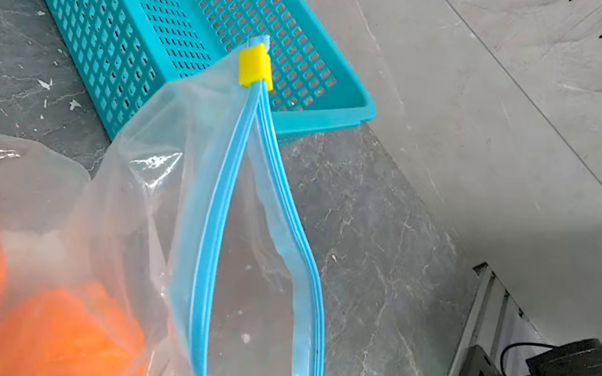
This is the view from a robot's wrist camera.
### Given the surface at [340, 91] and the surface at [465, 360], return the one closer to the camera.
the surface at [340, 91]

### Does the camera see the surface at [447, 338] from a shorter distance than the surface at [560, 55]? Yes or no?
yes

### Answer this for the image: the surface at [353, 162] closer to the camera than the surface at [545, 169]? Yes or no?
yes

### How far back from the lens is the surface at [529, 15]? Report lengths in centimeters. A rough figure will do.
about 65 cm

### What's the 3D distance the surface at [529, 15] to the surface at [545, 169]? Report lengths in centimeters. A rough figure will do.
about 20 cm

